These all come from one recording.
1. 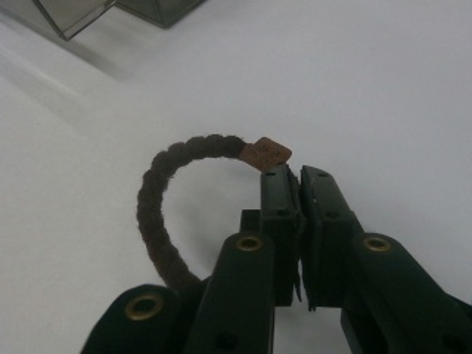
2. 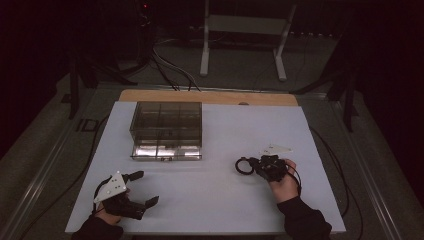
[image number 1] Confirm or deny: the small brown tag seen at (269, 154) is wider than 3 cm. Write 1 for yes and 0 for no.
0
